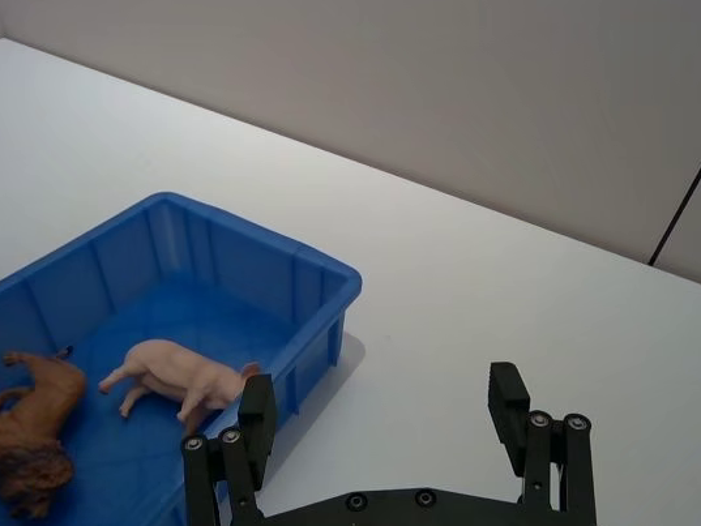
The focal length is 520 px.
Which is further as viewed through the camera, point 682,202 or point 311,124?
point 311,124

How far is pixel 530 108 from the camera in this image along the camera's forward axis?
46.4cm

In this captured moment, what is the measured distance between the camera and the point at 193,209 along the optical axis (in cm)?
37.7

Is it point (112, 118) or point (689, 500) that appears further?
point (112, 118)

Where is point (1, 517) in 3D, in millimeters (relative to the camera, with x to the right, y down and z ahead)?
(-179, 131, 270)

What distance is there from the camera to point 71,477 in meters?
0.268

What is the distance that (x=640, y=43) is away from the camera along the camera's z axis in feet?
1.288

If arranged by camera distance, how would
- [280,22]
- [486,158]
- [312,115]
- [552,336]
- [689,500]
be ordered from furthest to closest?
1. [312,115]
2. [280,22]
3. [486,158]
4. [552,336]
5. [689,500]

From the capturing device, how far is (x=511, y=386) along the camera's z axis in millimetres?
156

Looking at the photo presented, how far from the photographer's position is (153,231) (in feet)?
1.263

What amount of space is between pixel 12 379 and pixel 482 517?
0.315 meters

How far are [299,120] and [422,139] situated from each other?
0.158 metres

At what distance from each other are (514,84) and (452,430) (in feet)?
1.026

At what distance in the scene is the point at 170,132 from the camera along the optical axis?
60.8 centimetres

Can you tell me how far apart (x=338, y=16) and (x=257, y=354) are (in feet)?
1.156

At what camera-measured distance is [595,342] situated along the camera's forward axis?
395 mm

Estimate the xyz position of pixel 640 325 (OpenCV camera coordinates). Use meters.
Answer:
(0.237, 0.051, 0.411)

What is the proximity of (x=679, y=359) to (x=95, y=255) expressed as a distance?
1.409ft

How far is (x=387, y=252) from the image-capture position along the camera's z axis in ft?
1.525

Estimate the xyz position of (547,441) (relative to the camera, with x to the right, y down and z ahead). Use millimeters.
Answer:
(54, 49, 140)

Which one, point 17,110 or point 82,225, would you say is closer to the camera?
point 82,225

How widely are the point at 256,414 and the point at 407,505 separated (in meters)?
0.059

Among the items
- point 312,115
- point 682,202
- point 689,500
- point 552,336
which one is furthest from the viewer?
point 312,115
